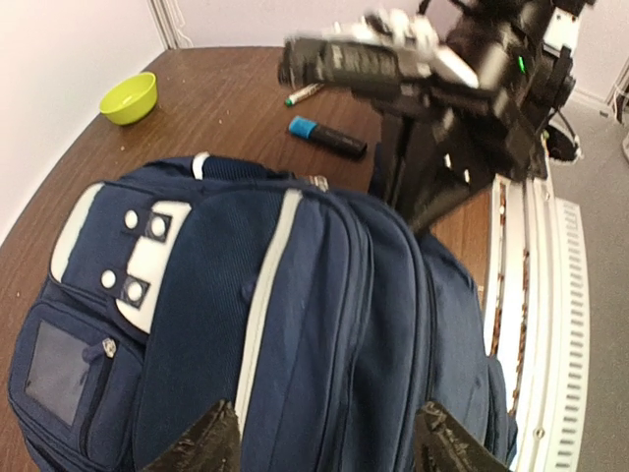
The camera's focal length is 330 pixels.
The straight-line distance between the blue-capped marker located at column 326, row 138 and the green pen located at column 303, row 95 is 4.6 inches.
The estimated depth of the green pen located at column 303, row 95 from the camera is 18.3 inches.
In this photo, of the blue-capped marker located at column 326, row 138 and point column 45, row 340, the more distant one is the blue-capped marker located at column 326, row 138.
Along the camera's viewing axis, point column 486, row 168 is 7.0 inches out.
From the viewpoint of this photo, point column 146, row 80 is 18.9 inches away.
